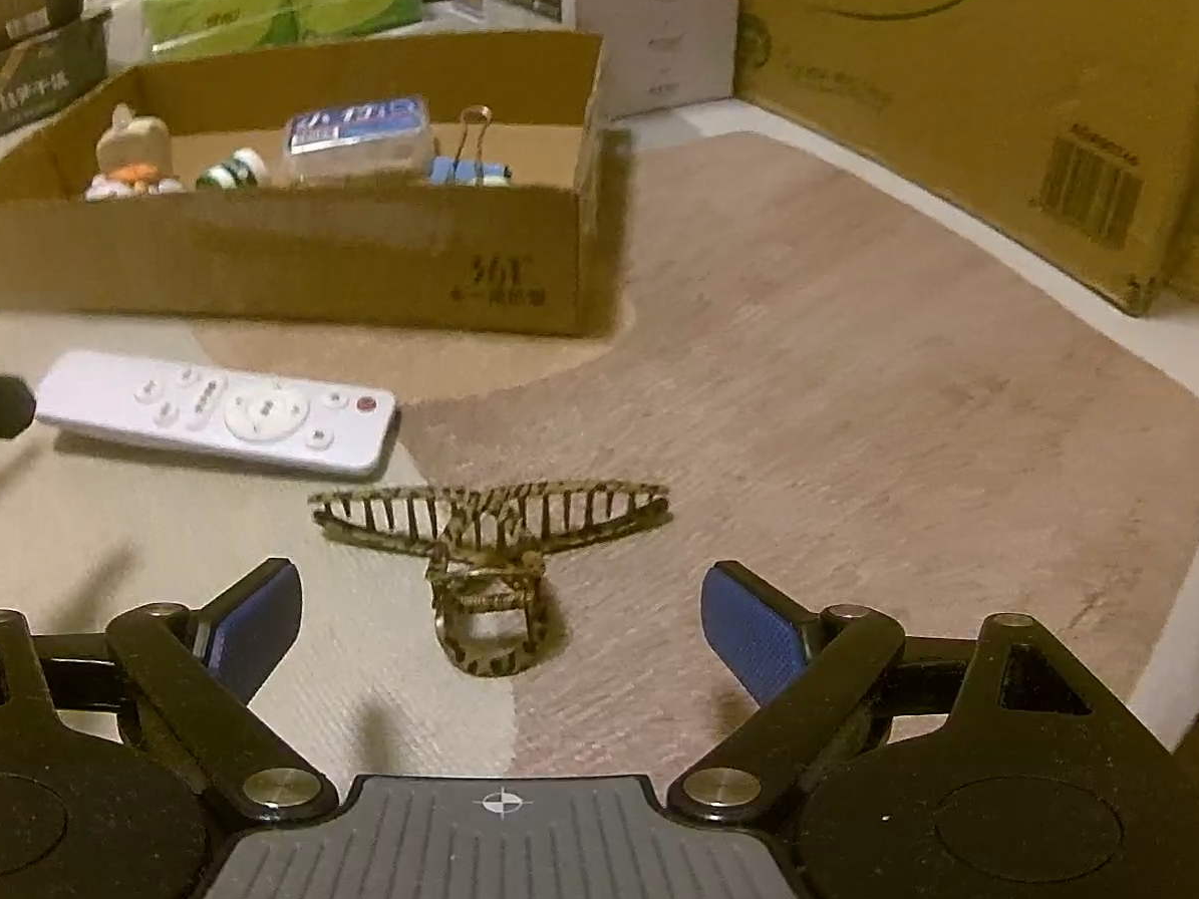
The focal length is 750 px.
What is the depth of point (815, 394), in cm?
25.8
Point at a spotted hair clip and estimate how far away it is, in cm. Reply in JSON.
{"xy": [494, 551], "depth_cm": 20.7}
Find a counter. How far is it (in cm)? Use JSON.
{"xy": [855, 400], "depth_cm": 25.4}
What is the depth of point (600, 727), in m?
0.18
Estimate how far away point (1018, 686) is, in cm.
7.2
